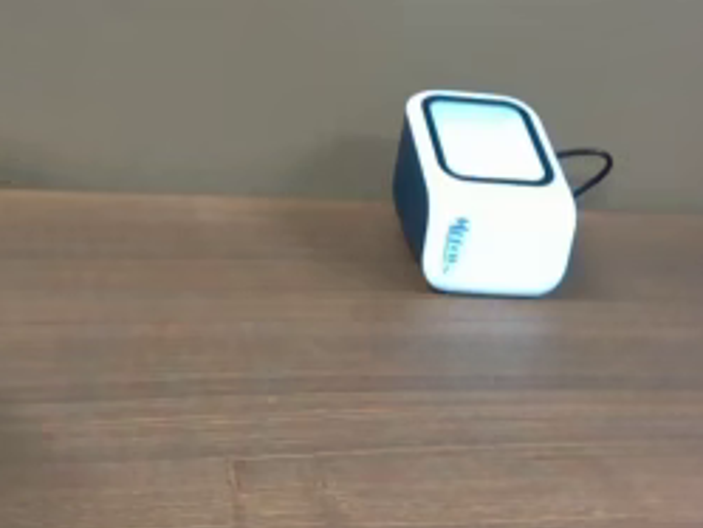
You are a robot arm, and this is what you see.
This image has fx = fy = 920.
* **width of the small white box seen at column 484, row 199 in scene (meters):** 0.106
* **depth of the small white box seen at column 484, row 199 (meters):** 0.522
